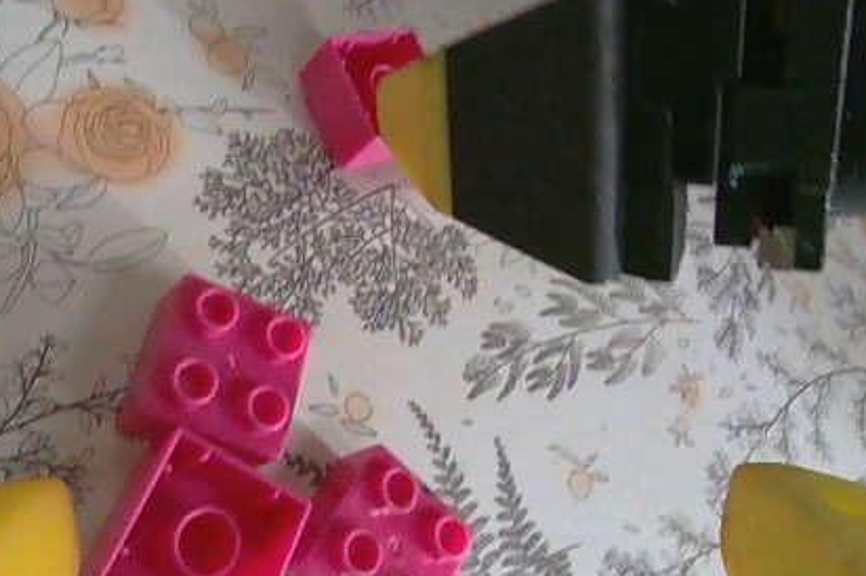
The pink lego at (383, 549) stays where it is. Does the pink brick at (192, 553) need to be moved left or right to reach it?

Right.

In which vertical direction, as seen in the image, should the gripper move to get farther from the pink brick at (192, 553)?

Up.

